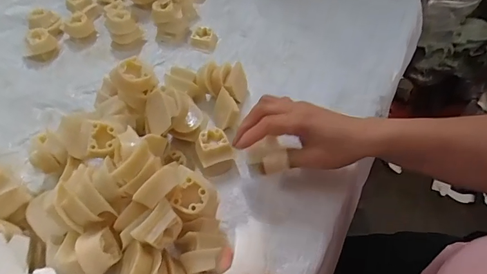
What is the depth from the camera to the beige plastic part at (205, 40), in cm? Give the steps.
Opposite edges: (191, 34), (216, 44)
True size across the line of sight ≈ 4.0 cm
Size in pixels = sqrt((216 - 191)^2 + (44 - 34)^2) = 27 px
Focal length ≈ 370 px
Distance = focal length * true size / size in pixels = 370 * 4.0 / 27 = 54.8 cm
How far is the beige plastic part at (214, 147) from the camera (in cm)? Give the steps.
Opposite edges: (207, 129), (218, 163)
True size across the line of sight ≈ 4.0 cm
Size in pixels = sqrt((218 - 207)^2 + (163 - 129)^2) = 36 px
Distance = focal length * true size / size in pixels = 370 * 4.0 / 36 = 41.1 cm
